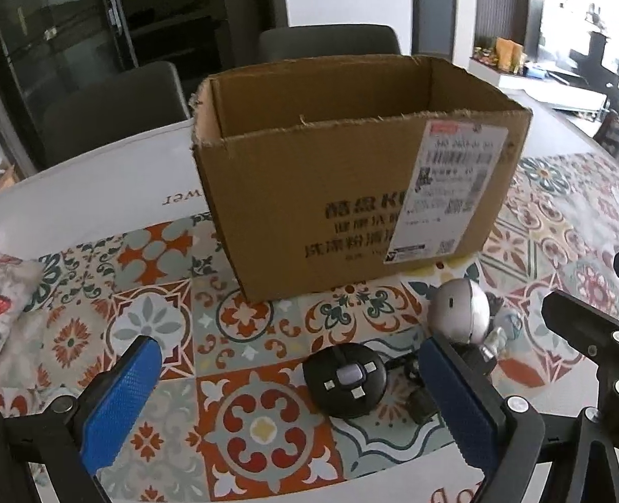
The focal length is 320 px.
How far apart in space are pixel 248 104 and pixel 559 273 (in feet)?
1.212

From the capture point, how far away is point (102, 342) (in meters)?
0.240

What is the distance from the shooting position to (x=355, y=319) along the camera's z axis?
0.833 ft

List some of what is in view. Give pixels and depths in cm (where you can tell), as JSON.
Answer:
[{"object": "open brown cardboard box", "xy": [345, 188], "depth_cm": 19.1}, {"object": "tabletop", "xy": [575, 209]}]

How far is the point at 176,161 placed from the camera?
1.438 ft

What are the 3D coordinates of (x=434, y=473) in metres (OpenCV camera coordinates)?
(0.089, 0.153, 0.167)

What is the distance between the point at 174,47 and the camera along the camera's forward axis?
2.431m

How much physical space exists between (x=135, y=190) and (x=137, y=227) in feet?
0.283

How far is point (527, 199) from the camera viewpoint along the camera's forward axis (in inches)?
13.53

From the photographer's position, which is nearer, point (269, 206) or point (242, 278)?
point (269, 206)

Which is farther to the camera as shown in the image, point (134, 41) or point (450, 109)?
point (134, 41)

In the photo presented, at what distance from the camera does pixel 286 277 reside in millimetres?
244

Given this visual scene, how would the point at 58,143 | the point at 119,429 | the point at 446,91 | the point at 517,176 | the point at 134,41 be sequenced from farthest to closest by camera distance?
the point at 134,41 → the point at 58,143 → the point at 517,176 → the point at 446,91 → the point at 119,429

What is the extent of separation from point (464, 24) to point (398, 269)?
2.920m

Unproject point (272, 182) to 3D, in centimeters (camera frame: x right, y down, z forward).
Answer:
(-2.1, -3.9, 17.6)

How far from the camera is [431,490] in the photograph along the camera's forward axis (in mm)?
159

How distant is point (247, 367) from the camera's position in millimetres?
230

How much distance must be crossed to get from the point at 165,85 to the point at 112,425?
0.648 metres
